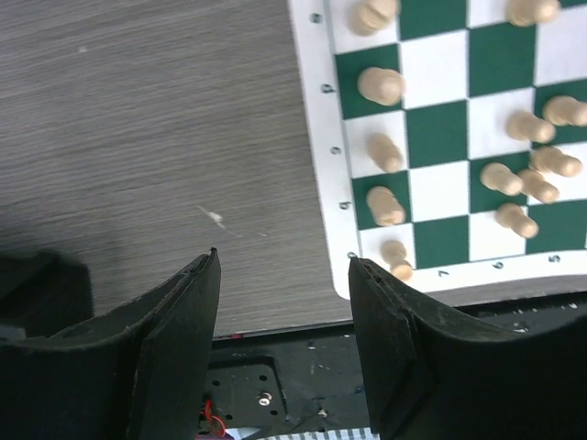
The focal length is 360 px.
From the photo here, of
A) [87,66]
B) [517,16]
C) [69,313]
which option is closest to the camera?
[517,16]

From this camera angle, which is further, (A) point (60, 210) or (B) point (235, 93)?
(A) point (60, 210)

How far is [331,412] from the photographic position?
1.008ft

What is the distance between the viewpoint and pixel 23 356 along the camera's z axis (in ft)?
0.134

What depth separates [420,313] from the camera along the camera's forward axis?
86mm

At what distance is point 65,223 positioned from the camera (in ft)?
0.838

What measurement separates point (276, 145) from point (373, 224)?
0.272 feet

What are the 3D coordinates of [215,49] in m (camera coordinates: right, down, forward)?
(-0.046, -0.100, 0.206)

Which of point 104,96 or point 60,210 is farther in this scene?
point 60,210

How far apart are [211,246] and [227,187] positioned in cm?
4.6

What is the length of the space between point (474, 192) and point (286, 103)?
0.434 ft

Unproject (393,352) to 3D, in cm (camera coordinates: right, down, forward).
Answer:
(2.4, 3.2, 8.8)

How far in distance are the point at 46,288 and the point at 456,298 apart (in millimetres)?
286

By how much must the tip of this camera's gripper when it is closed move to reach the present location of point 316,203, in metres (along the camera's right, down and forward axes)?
(0.018, -0.030, 0.091)

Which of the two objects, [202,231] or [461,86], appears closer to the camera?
[461,86]

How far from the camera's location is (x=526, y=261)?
0.247 metres

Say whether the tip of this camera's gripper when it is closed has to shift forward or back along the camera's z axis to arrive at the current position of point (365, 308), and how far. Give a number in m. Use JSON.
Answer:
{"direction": "back", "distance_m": 0.032}

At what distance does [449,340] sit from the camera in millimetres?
61

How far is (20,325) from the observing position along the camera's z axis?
203 mm

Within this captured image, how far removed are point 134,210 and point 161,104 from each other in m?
0.076

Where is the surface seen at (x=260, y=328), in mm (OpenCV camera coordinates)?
(-26, 84, 284)

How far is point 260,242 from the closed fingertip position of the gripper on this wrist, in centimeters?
10.7

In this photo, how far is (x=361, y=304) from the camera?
0.124m

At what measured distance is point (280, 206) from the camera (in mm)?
242

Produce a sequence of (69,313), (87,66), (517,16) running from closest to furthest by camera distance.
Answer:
(517,16), (87,66), (69,313)

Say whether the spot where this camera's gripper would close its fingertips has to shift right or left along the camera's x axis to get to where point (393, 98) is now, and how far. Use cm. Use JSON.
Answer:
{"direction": "right", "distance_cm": 5.0}

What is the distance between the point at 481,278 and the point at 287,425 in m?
0.208
